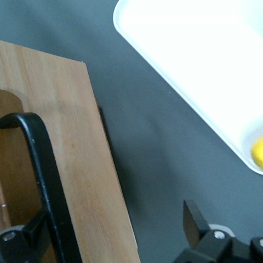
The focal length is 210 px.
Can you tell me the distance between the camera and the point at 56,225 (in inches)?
4.55

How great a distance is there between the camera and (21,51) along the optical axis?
0.193 m

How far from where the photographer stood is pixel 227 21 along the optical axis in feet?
0.979

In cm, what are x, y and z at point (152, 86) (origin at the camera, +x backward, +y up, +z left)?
(-37.5, 7.9, -3.6)

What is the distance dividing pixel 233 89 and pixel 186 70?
0.253ft

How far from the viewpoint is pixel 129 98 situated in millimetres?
403

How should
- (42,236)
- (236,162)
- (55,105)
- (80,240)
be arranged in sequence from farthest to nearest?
1. (236,162)
2. (55,105)
3. (80,240)
4. (42,236)

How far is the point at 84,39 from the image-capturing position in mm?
441

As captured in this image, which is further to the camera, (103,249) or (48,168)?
(103,249)

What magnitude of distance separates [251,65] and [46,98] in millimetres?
271

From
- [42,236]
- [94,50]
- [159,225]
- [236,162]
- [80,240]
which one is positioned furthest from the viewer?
[94,50]

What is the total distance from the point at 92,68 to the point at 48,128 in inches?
11.24

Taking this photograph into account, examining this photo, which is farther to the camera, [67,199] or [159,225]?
[159,225]

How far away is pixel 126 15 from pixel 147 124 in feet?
0.666

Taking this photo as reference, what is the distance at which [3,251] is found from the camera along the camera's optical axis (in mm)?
87

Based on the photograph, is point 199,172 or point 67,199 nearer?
point 67,199

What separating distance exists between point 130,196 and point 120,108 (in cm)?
17.9

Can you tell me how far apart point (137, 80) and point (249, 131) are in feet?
0.675

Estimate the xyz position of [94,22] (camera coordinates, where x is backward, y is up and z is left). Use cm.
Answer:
(-42.1, 21.8, 7.4)

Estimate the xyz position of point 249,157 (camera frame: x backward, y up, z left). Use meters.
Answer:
(-0.306, -0.039, -0.173)

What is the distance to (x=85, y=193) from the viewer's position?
0.191 meters

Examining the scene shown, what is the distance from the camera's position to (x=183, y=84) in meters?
0.344

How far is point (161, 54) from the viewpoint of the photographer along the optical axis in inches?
14.03
